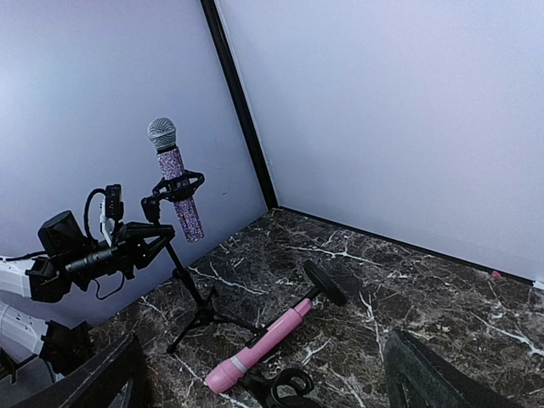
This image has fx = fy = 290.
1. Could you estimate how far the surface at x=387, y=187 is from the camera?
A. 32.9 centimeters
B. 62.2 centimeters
B
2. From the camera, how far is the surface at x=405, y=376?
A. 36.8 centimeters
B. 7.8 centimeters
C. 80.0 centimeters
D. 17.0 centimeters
B
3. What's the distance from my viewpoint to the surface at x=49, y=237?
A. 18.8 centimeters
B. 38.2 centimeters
B
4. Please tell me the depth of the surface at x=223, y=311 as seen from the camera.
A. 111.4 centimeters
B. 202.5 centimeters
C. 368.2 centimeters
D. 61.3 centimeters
D
